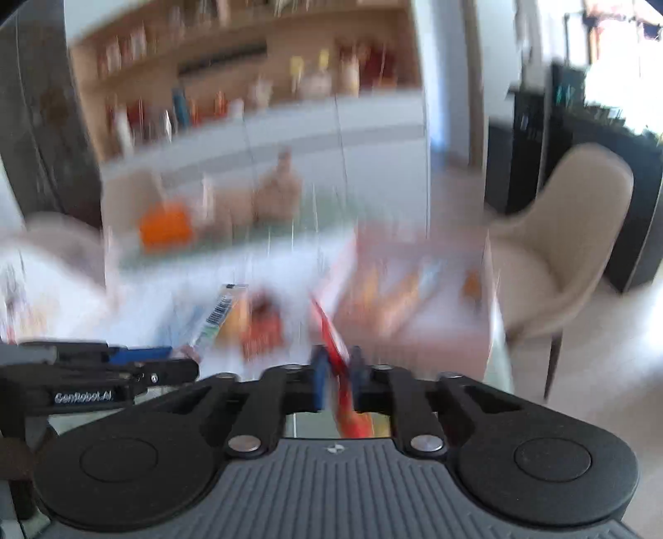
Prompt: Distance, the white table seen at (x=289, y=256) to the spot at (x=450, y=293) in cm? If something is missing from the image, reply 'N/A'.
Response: 27.9

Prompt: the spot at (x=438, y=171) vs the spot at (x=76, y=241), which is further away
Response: spot at (x=438, y=171)

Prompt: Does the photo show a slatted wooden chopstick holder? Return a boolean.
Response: False

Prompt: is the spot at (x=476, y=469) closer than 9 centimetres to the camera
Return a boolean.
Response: True

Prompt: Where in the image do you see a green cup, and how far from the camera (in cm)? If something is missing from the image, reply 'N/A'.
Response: N/A

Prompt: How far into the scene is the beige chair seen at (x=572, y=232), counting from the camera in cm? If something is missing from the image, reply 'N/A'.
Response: 72.2

